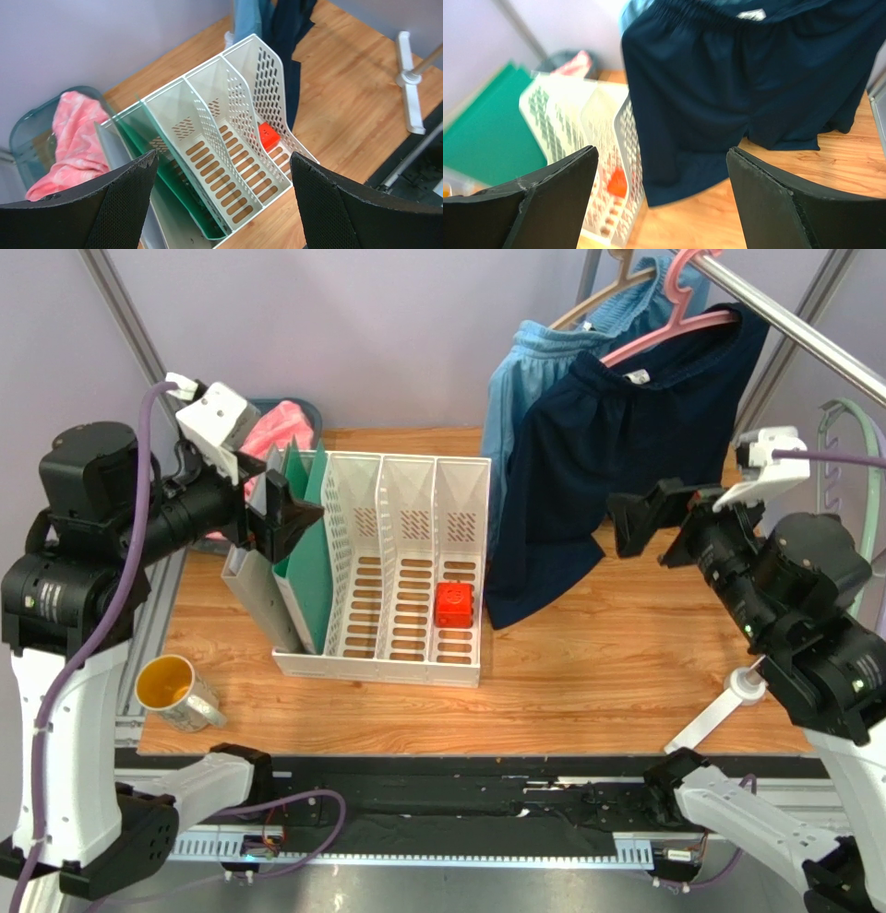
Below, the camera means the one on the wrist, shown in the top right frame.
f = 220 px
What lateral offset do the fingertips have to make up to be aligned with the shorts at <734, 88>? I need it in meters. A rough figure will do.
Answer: 0.12 meters right
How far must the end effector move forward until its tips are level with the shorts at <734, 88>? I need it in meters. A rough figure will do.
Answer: 0.20 meters
